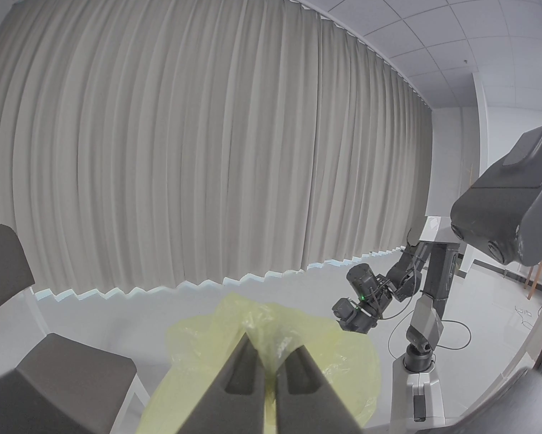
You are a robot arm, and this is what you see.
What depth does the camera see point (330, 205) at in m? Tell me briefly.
Looks like 1.84 m.
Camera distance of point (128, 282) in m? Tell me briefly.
Roughly 1.14 m.
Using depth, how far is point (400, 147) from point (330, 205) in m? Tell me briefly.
approx 1.54 m
